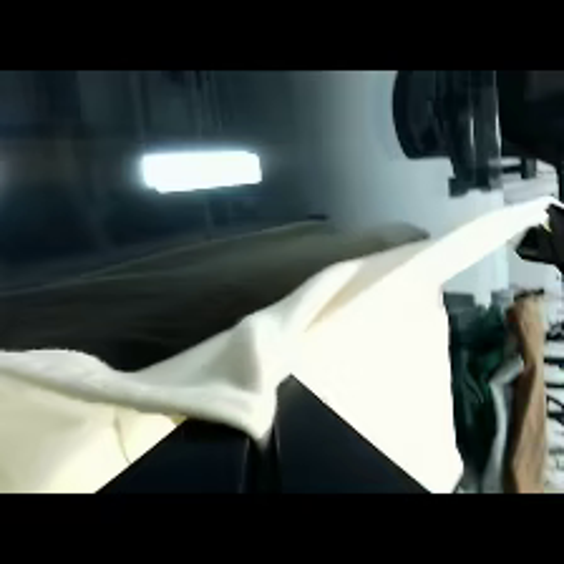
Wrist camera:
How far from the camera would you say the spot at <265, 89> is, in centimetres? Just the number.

36.0

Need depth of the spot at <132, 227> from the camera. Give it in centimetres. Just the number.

27.1

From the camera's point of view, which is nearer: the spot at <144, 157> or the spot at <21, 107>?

spot at <21, 107>

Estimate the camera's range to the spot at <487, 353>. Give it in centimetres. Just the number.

88.2

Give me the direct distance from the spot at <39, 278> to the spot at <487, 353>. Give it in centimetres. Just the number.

77.6

